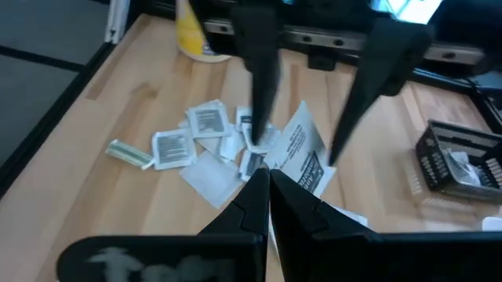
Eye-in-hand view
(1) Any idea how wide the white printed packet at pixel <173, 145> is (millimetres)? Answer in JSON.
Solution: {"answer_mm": 51}
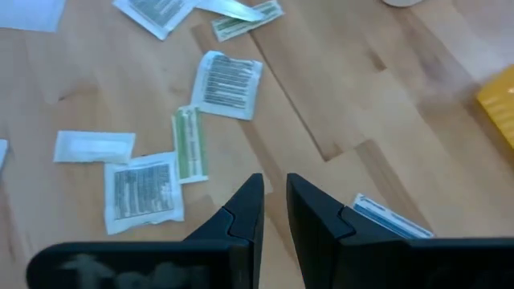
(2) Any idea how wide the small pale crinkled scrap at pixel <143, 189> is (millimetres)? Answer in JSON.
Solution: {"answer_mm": 56}
